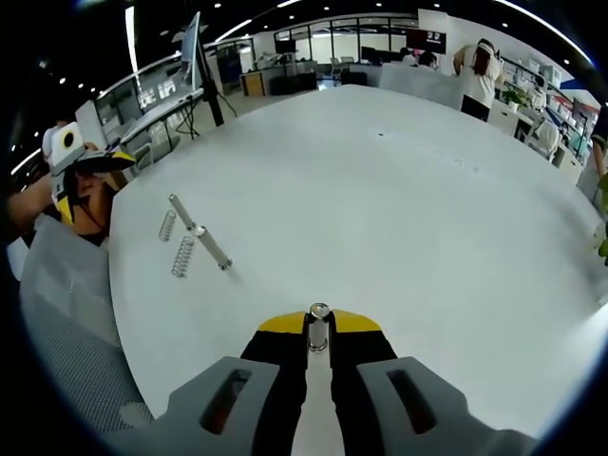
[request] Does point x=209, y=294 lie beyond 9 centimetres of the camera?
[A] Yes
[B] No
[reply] A
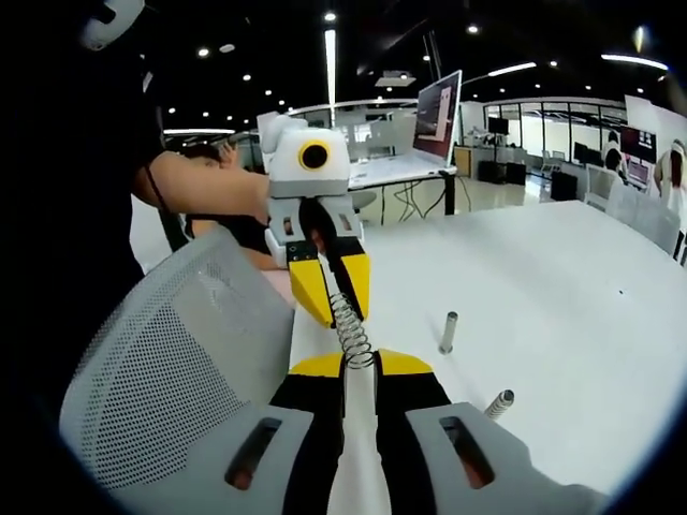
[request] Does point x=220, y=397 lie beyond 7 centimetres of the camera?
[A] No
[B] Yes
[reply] B
